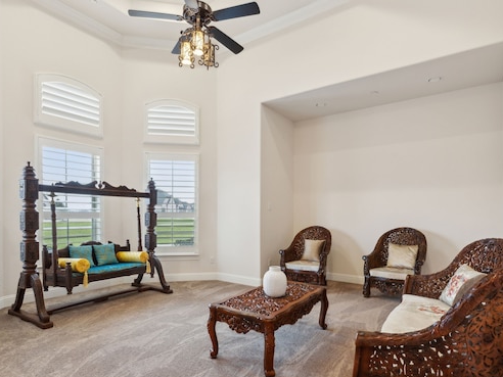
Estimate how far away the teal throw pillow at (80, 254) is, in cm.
415.2
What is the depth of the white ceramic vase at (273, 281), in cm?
279.5
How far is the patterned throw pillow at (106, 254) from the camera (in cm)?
432.0
